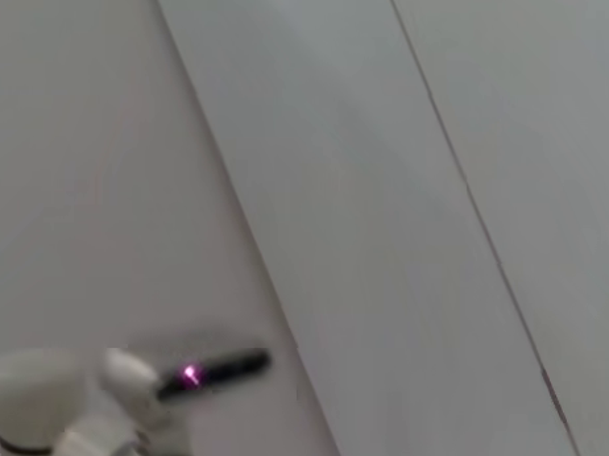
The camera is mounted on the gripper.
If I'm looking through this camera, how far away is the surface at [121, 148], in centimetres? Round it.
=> Approx. 105 centimetres.
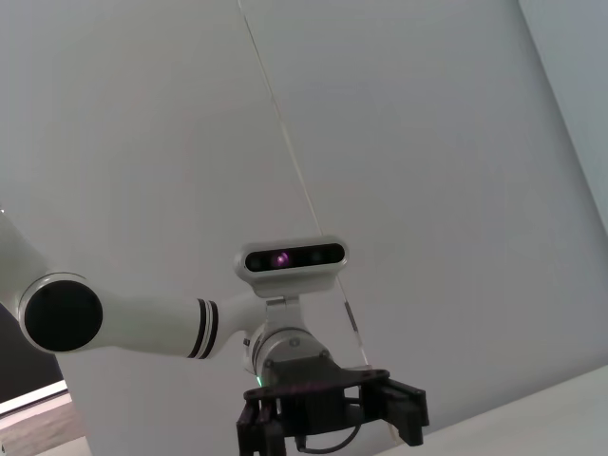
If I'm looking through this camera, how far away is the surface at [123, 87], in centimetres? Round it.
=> Approx. 83 centimetres.
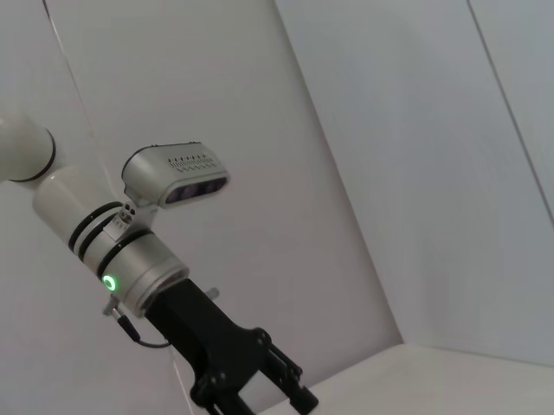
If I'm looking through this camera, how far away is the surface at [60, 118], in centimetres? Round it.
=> Approx. 85 centimetres.
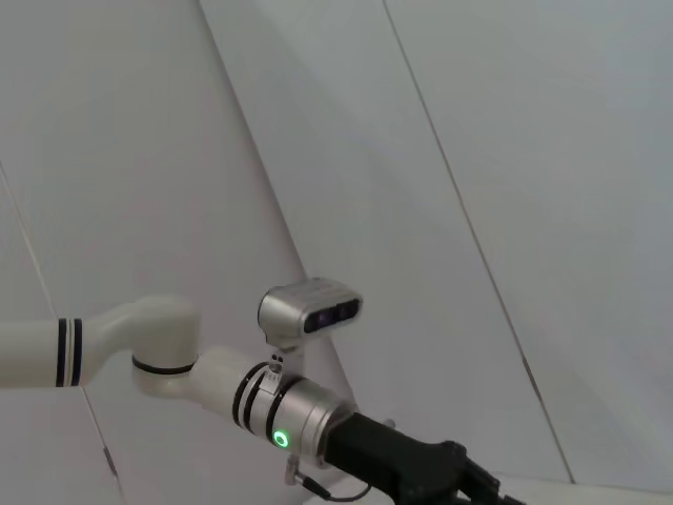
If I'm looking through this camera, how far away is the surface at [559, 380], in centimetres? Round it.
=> Approx. 70 centimetres.
